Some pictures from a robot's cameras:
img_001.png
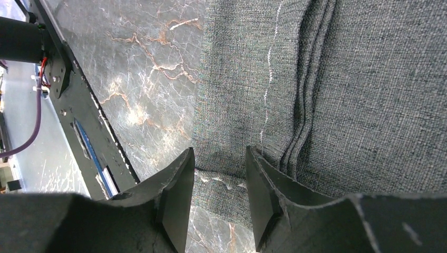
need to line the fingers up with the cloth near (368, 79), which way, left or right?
right

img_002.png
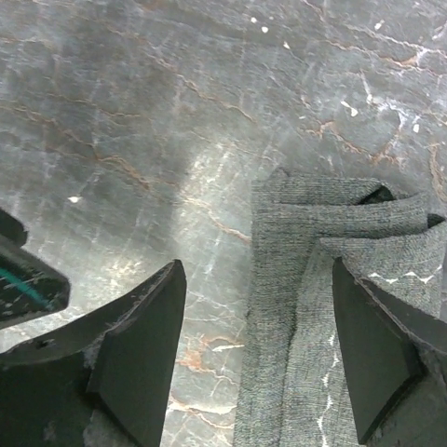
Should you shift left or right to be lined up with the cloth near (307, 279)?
right

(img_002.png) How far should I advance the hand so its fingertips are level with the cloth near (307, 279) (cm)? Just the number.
1.5

